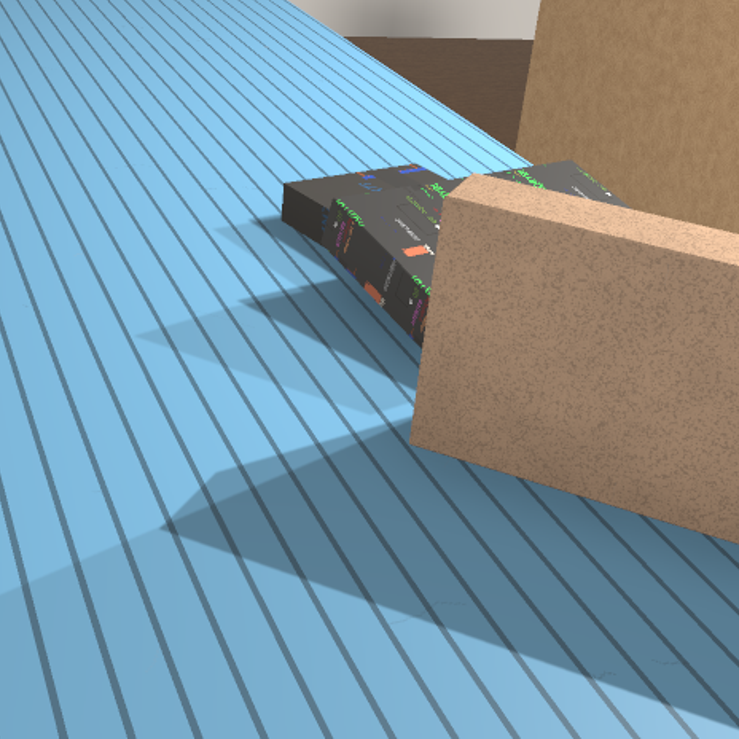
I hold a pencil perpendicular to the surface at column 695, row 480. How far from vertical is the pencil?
~90 deg
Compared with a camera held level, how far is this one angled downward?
~28 deg
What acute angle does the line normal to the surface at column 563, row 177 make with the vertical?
~14 deg
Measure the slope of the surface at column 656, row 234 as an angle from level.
~0 deg
